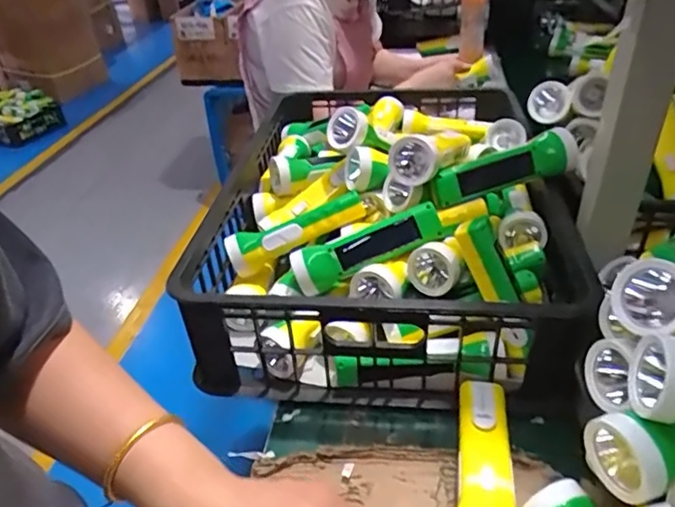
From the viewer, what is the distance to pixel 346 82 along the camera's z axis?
1.049m

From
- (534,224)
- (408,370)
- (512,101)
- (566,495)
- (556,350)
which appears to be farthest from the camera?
(512,101)

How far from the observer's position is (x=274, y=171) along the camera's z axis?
713 mm

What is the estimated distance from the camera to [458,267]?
54.1cm

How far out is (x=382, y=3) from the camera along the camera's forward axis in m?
1.322

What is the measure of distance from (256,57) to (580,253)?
0.749 metres

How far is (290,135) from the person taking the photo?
0.877 metres

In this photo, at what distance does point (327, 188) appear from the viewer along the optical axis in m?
0.695

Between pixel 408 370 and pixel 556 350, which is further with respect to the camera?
pixel 408 370

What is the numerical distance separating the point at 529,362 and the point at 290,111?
61.7 cm

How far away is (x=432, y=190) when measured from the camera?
0.604m

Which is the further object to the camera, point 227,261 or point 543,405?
point 227,261

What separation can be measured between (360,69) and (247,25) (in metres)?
0.232

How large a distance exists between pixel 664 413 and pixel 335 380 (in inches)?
11.64

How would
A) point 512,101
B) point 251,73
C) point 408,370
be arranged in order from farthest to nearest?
point 251,73 > point 512,101 > point 408,370

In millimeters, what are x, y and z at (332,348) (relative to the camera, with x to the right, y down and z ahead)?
(-5, 90, 513)

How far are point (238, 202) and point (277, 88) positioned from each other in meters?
0.411

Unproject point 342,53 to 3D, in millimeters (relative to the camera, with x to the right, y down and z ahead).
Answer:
(10, -380, 1028)

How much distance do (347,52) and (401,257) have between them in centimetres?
59.5

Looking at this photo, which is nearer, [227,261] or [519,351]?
[519,351]

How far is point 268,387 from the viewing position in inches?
22.12

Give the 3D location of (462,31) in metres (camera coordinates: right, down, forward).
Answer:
(0.315, -0.558, 1.359)

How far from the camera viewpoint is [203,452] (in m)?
0.342
